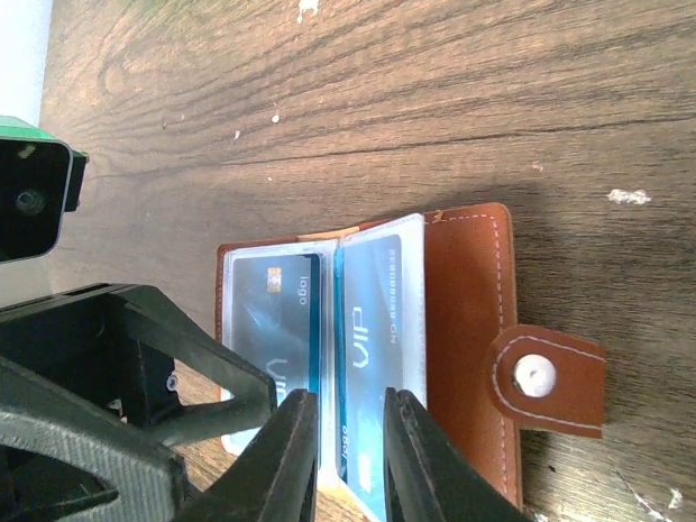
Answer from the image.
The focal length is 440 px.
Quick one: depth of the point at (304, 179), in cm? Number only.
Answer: 19.8
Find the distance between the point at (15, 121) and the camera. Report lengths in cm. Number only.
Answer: 14.2
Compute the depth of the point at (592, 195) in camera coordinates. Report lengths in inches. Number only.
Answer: 4.7
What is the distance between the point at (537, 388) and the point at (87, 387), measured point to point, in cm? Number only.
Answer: 16.1
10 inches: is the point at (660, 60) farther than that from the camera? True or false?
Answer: false
